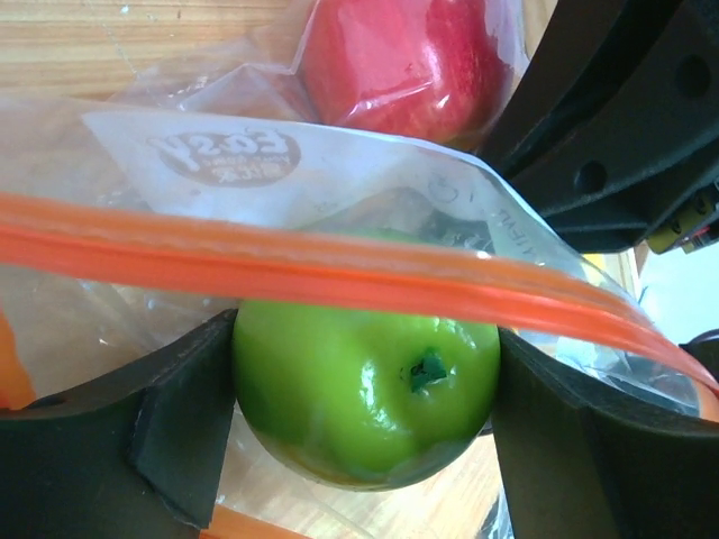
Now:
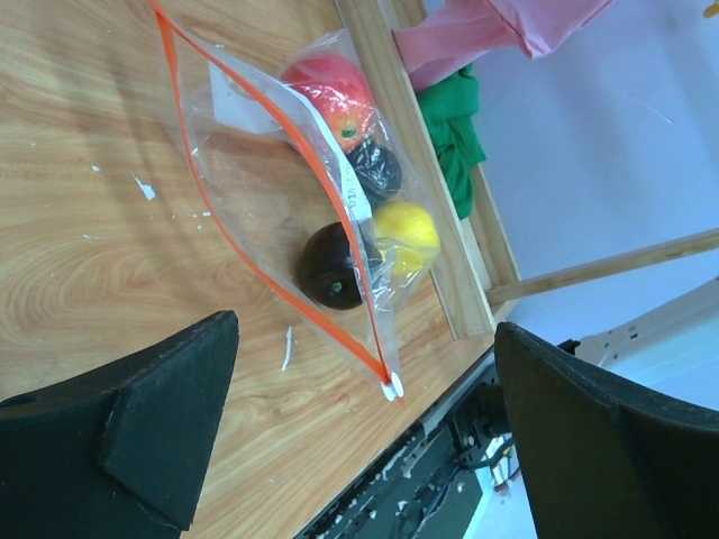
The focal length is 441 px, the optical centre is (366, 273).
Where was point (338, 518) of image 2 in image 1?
out of view
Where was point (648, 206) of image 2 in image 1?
out of view
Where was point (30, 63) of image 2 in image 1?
out of view
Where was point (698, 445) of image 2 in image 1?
on the gripper
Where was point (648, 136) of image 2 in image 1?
out of view
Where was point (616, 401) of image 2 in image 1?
on the gripper
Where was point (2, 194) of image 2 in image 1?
out of view
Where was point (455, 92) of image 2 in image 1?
out of view
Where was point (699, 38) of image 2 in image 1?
out of view
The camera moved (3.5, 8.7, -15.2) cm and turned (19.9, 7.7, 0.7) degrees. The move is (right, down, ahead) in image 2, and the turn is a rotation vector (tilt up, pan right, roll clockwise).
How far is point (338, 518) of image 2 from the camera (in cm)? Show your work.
Same point in image 1: out of view, so can't triangulate
Depth ≈ 30.5 cm
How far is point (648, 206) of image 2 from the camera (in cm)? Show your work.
Same point in image 1: out of view, so can't triangulate
Depth ≈ 70.9 cm
